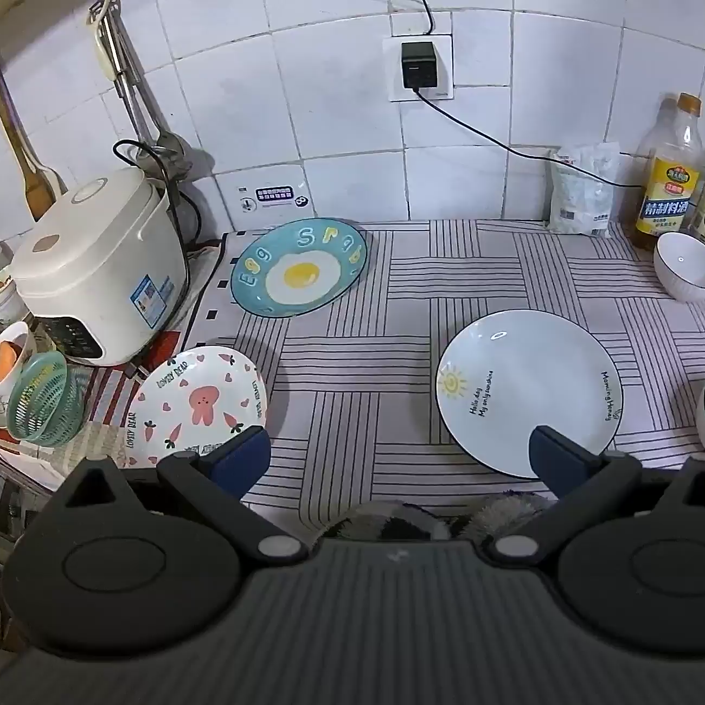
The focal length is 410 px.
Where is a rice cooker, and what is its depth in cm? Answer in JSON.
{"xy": [99, 268], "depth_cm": 38.7}
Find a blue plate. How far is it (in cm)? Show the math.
Pixel: (301, 265)
Opposite edges: (235, 298), (361, 235)
Span in the image = √((361 - 235)² + (298 - 235)²) = 141 px
Real span ≈ 20.0 cm
Distance = focal length × real span / span in the image = 410 × 20.0 / 141 = 58.2 cm
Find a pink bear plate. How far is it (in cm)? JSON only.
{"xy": [205, 395], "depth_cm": 45.7}
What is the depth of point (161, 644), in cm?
3.4
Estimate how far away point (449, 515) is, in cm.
35.3
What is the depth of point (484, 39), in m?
0.396
